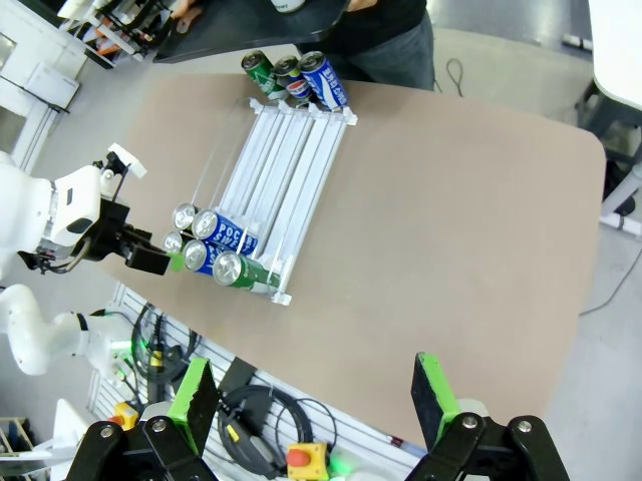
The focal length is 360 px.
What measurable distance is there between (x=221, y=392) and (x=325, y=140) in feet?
2.01

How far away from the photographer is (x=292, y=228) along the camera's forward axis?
662 mm

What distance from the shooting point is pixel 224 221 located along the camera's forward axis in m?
0.58

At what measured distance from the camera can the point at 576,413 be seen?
1.07 metres

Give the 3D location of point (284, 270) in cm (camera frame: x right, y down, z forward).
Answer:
(-6.6, 3.8, 64.9)

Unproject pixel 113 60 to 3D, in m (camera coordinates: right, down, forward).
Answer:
(-2.074, -1.879, 2.891)

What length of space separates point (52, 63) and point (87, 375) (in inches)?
132.19

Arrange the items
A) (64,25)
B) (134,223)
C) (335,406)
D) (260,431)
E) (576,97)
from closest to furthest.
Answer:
(335,406)
(260,431)
(134,223)
(576,97)
(64,25)

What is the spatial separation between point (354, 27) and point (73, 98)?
3.93m

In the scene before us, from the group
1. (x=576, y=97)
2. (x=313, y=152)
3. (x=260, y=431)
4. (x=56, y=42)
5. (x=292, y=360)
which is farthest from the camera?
(x=56, y=42)

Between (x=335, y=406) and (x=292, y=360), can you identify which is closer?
(x=335, y=406)

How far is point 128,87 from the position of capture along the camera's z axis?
262.0 cm

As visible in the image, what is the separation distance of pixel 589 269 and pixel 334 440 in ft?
1.92

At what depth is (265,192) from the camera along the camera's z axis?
0.70 metres

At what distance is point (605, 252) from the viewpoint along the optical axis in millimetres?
1164

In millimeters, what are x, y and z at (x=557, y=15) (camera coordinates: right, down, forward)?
(1325, -1313, 1436)

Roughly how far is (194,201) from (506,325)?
2.197ft

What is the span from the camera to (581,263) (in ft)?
1.56

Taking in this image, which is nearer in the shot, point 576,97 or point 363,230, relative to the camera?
point 363,230

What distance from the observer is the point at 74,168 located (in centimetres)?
267.8

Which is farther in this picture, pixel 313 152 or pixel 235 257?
pixel 313 152

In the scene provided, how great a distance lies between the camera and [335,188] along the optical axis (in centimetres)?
65.7

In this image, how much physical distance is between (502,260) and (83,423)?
1249 millimetres
